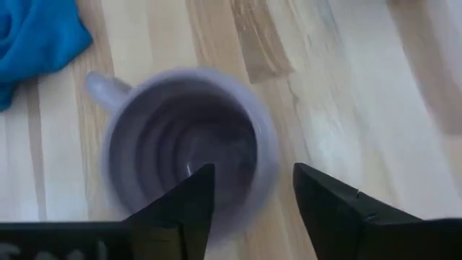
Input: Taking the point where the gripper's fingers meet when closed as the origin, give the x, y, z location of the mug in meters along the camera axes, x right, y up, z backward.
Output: [-0.040, 0.025, -0.062]
